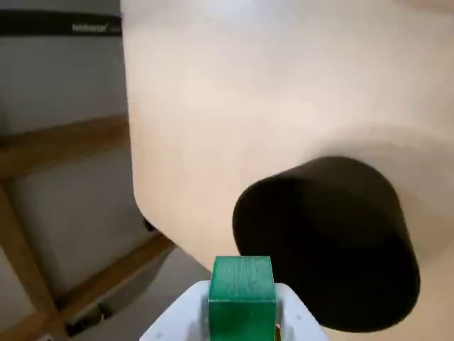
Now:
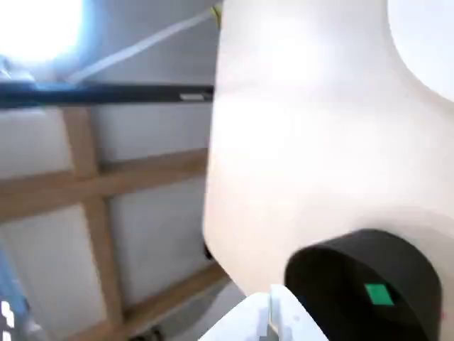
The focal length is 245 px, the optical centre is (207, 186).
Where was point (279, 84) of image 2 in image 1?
out of view
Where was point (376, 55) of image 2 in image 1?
out of view
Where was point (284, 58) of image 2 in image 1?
out of view
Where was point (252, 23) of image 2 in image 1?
out of view
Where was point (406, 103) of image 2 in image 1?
out of view
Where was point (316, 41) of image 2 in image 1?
out of view
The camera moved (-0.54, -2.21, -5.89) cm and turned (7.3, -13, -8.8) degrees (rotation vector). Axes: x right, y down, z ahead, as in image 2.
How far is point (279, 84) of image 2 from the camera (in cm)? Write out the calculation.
Match in image 1: out of view, so can't triangulate
Depth ≈ 29.0 cm
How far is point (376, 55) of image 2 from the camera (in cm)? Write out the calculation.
Match in image 1: out of view, so can't triangulate
Depth ≈ 20.9 cm
